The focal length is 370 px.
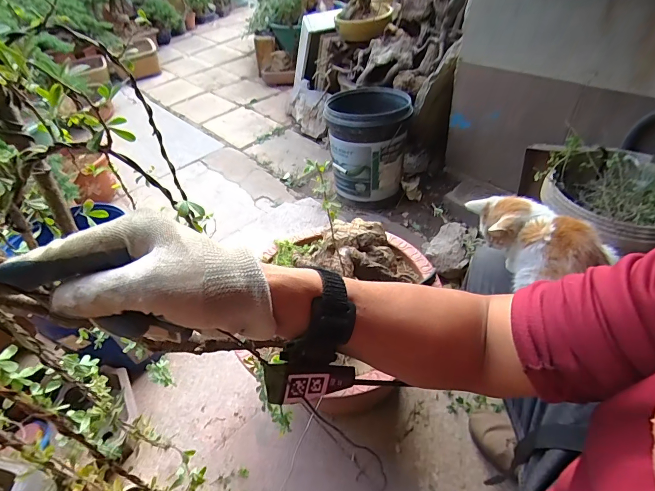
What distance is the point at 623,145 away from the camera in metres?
0.94

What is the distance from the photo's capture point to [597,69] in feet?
3.12

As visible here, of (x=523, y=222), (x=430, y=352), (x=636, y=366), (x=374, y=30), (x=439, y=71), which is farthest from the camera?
(x=374, y=30)

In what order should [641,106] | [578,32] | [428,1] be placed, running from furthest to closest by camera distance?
[428,1]
[578,32]
[641,106]

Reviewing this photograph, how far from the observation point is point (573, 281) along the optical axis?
28.9 cm

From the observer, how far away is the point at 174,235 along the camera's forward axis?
0.764ft

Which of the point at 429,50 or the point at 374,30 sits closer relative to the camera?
the point at 429,50

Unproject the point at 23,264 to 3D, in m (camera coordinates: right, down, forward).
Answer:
(-0.176, 0.011, 0.216)

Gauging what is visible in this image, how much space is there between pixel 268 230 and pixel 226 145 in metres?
0.87

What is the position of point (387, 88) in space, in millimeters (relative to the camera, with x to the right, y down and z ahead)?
(222, -581, 1381)

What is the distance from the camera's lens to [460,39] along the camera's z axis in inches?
48.43

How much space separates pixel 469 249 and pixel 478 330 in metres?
0.73

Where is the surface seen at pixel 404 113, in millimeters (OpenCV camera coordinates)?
(247, -426, 1204)

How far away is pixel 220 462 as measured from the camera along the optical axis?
0.81 metres

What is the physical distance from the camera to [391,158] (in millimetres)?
1315

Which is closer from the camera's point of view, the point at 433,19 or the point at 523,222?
the point at 523,222

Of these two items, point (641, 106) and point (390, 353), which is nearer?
point (390, 353)

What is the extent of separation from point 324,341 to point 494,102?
3.874 feet

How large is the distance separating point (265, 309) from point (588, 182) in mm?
978

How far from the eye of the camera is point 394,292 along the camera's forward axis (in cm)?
31.5

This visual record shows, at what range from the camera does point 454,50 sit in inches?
49.57

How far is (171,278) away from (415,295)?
7.87 inches

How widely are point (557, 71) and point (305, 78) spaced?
4.902ft
